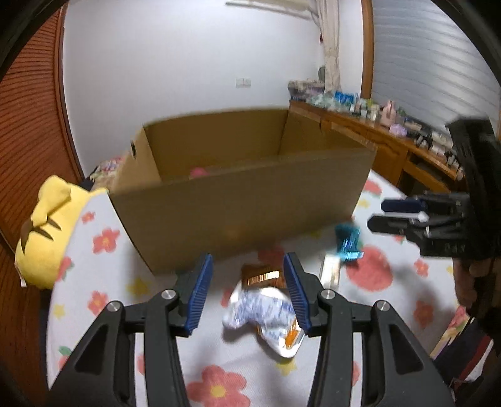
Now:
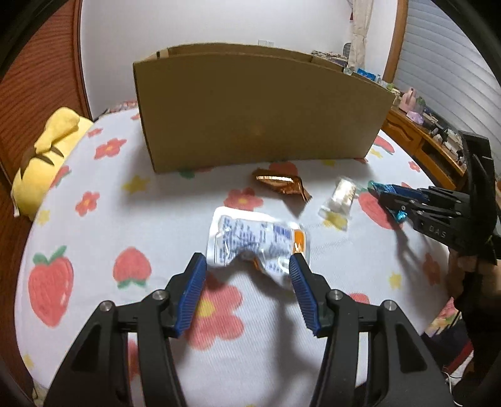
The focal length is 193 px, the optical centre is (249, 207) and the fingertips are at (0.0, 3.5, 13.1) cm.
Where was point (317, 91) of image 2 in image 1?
[293, 184]
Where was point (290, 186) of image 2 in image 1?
[280, 281]
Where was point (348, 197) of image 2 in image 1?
[335, 275]
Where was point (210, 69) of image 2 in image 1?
[183, 195]
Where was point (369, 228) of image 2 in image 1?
[357, 297]
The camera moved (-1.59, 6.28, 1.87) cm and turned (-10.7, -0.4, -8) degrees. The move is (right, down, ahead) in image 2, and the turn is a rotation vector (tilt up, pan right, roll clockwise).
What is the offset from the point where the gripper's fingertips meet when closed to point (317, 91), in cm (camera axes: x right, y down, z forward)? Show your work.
Match in image 1: (293, 184)
Lens distortion: too large to triangulate
Estimated depth ≈ 15.7 cm
Right of the camera ≈ 6.8 cm
Down from the camera ≈ -11.5 cm
Offset = (right, down, depth) - fingertips = (6.8, -11.5, 15.7) - (0.0, 3.5, 13.1) = (6.8, -15.0, 2.6) cm
If I closed now, would that point be between the fingertips? no
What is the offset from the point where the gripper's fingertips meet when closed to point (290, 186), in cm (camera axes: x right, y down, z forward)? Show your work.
Match in image 1: (280, 281)
Lens distortion: too large to triangulate
Estimated depth ≈ 18.0 cm
Right of the camera = (x - centre x) * depth / focal length = (290 - 249) * 18.0 / 193 = 3.8 cm
Down from the camera = (y - centre y) * depth / focal length = (186 - 207) * 18.0 / 193 = -2.0 cm
Offset = (right, down, depth) - fingertips = (3.8, -2.0, 18.0) - (0.0, 3.5, 13.1) = (3.8, -5.5, 4.9) cm
If I closed now, would that point be between the fingertips? no
